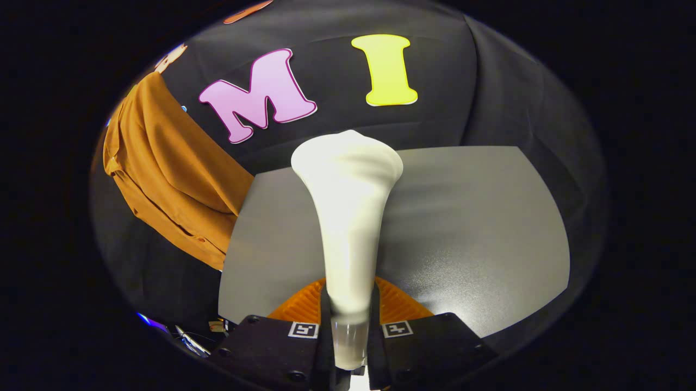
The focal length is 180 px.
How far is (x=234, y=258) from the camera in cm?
21.5

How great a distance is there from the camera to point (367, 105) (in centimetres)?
50.8

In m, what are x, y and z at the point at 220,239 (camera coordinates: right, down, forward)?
(-0.243, 0.078, 0.257)

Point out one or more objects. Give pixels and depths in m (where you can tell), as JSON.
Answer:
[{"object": "grey counter", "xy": [478, 228], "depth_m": 0.155}, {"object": "brown garment", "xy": [168, 173]}, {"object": "white garment steamer", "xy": [348, 217]}]

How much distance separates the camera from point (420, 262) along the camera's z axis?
154 millimetres

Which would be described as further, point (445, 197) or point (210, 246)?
point (210, 246)

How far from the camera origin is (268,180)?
0.29m

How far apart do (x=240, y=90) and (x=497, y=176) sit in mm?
714

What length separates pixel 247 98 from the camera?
1.353 feet

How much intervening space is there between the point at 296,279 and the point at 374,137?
60.9cm

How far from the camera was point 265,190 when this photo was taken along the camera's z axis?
28.1 centimetres

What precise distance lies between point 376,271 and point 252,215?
0.21 metres

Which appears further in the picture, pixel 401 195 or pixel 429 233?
pixel 401 195

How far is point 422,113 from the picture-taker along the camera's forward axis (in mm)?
531

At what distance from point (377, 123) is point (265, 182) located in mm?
467

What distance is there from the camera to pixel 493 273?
0.12 metres

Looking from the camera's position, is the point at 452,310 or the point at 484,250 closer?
the point at 452,310

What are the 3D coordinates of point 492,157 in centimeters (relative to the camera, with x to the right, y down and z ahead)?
(21.9, -8.2, 20.4)
